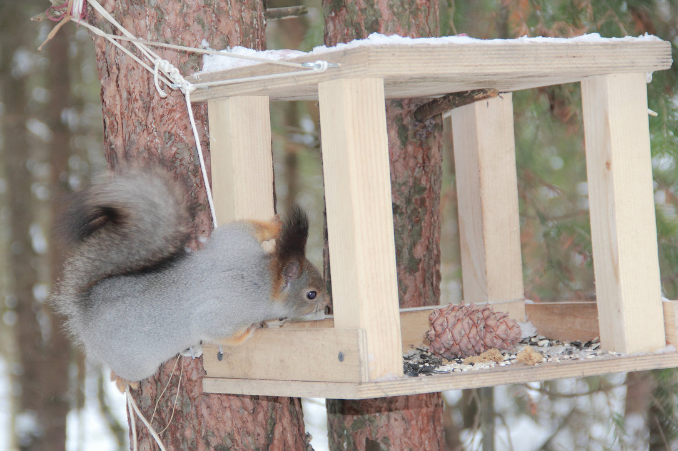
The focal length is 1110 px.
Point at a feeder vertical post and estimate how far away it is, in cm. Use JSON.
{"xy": [361, 217], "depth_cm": 80.3}
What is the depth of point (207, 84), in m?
0.891
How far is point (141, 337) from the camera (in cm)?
88.4
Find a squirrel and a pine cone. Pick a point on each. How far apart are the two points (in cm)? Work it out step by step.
Squirrel: at (174, 282), depth ≈ 87.5 cm
Pine cone: at (470, 330), depth ≈ 92.7 cm
Gap in the image plane ≈ 24.6 cm
Depth gap = 92.7 − 87.5 = 5.2 cm
Distance = √(gap in the image plane² + depth gap²) = √(24.6² + 5.2²) = 25.1 cm
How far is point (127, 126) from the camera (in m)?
0.969
